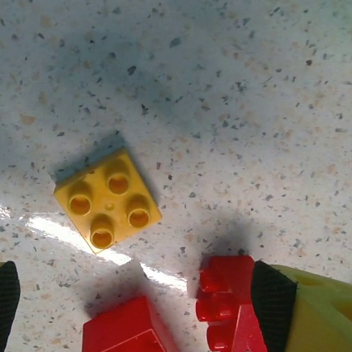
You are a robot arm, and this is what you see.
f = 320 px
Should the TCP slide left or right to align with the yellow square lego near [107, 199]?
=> Left.
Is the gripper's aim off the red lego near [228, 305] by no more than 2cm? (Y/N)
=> N.
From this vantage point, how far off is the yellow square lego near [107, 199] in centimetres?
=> 12.0cm.
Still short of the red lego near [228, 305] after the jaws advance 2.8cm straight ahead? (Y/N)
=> N.
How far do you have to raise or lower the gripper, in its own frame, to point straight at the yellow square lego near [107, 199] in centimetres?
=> Up by 0.6cm.
